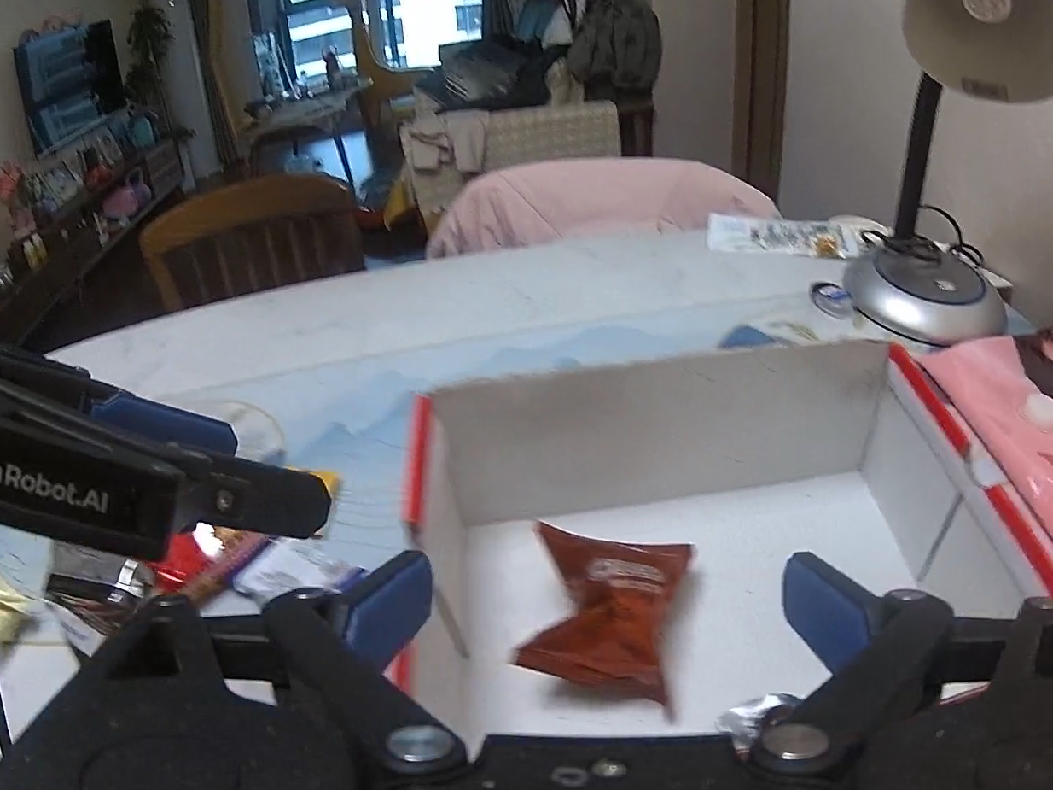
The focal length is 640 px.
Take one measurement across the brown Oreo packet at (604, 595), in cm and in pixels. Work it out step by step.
Real size ≈ 7.6 cm
Opposite edges: (590, 691), (613, 541)
Size in pixels = √((613 − 590)² + (691 − 541)²) = 152 px
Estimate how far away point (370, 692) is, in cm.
6.4
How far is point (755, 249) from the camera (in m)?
0.699
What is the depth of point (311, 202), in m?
0.986
